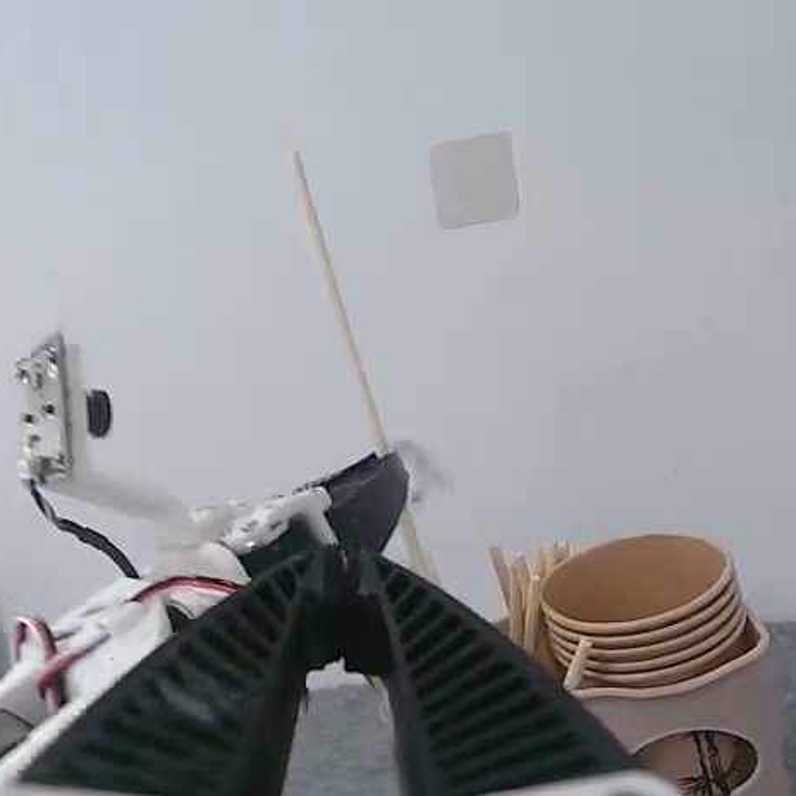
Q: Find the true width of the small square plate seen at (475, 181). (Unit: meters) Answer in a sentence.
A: The physical width of the small square plate seen at (475, 181) comes out to 0.056 meters.
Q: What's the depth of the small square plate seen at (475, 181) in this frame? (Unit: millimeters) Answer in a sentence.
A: The range from the camera to the small square plate seen at (475, 181) is 509 millimeters.
